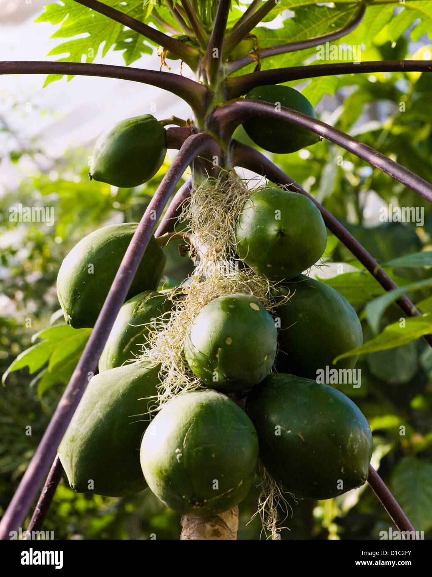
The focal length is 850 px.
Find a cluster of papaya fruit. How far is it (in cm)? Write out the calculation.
Position in the image: (217, 350)
Endpoints: (185, 38), (227, 509)
Span in the image = √((227 − 185)² + (509 − 38)²) = 473 px
Physical span ≈ 56.4 cm
Distance from the camera = focal length × physical span ÷ span in the image = 850 × 56.4 ÷ 473 = 101.4 cm
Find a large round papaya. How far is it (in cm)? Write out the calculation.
Position in the image: (110, 431)
Endpoints: (89, 491), (133, 363)
Span in the image = √((133 − 89)² + (491 − 363)²) = 135 px
Physical span ≈ 16.2 cm
Distance from the camera = focal length × physical span ÷ span in the image = 850 × 16.2 ÷ 135 = 102.0 cm
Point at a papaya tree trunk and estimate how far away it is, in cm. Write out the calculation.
Position in the image: (211, 526)
Endpoints: (181, 530), (238, 523)
Span in the image = √((238 − 181)² + (530 − 523)²) = 57 px
Physical span ≈ 6.7 cm
Distance from the camera = focal length × physical span ÷ span in the image = 850 × 6.7 ÷ 57 = 99.9 cm
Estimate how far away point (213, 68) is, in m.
1.191
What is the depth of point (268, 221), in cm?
103.6
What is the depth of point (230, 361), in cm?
96.6
